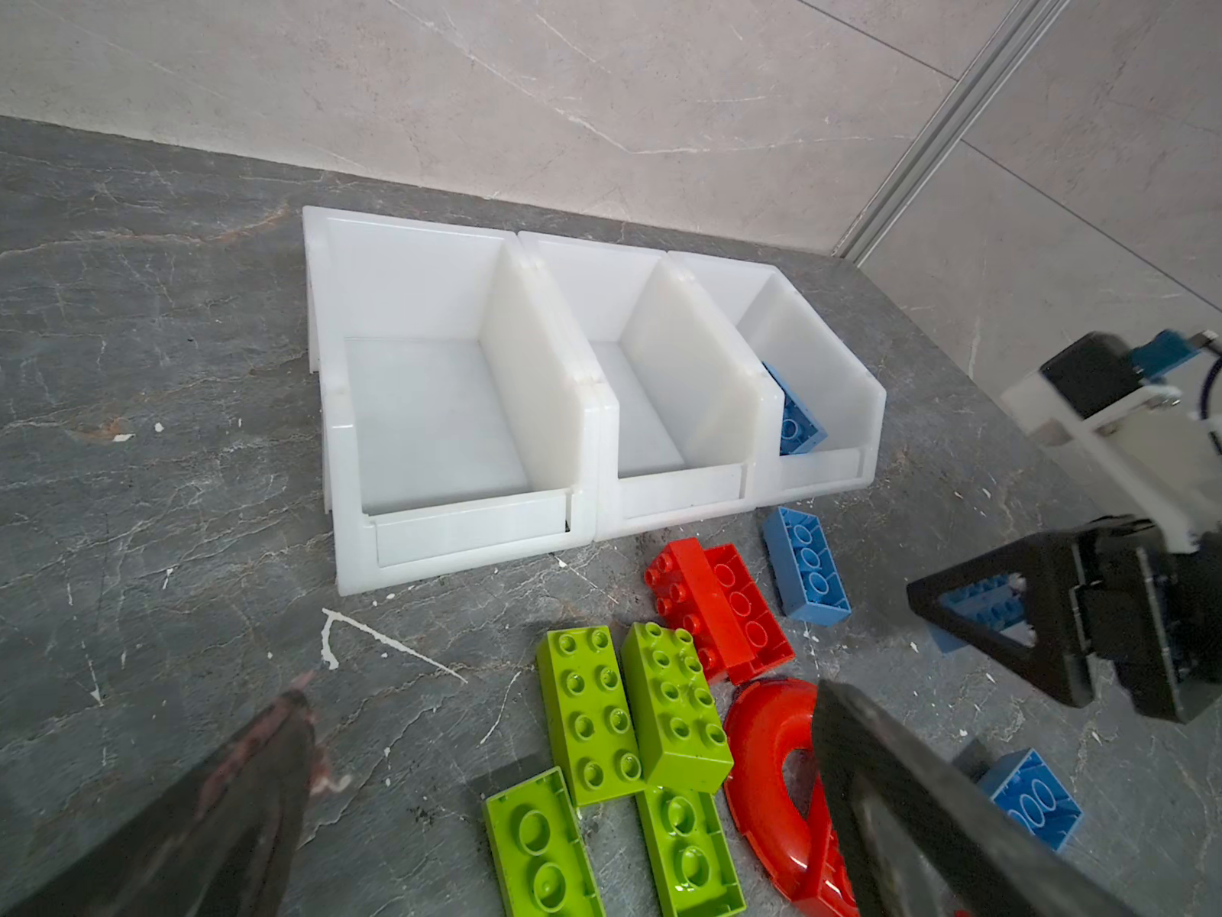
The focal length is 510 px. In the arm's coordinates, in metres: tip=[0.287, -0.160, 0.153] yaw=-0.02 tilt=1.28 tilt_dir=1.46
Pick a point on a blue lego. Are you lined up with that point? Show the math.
Blue lego: pixel (808, 581)
Where the gripper would land if lowered vertically: (447, 867)
Gap right in the picture ~ 0.189 m
Gap up in the picture ~ 0.130 m
Picture right, in the arm's axes = (cos(yaw), sin(yaw)) = (cos(-0.02), sin(-0.02)) = (1.000, -0.020)
Picture up, in the arm's axes = (-sin(yaw), cos(yaw)) = (0.020, 1.000)
Move = gap right * picture right + gap up * picture up = 0.189 * (1.000, -0.020) + 0.130 * (0.020, 1.000) = (0.192, 0.126) m
Goal = tip + move = (0.287, -0.160) + (0.192, 0.126) = (0.479, -0.034) m
Length of the move = sqrt(0.192**2 + 0.126**2) = 0.230 m
Lined up (within 0.02 m)? 0.230 >= 0.02, so no
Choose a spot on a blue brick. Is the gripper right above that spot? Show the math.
Blue brick: pixel (803, 431)
Where the gripper would land if lowered vertically: (447, 867)
Gap right in the picture ~ 0.206 m
Gap up in the picture ~ 0.230 m
Picture right, in the arm's axes = (cos(yaw), sin(yaw)) = (cos(-0.02), sin(-0.02)) = (1.000, -0.020)
Picture up, in the arm's axes = (-sin(yaw), cos(yaw)) = (0.020, 1.000)
Move = gap right * picture right + gap up * picture up = 0.206 * (1.000, -0.020) + 0.230 * (0.020, 1.000) = (0.211, 0.226) m
Goal = tip + move = (0.287, -0.160) + (0.211, 0.226) = (0.498, 0.066) m
Length of the move = sqrt(0.211**2 + 0.226**2) = 0.309 m
Lined up (within 0.02 m)? 0.309 >= 0.02, so no
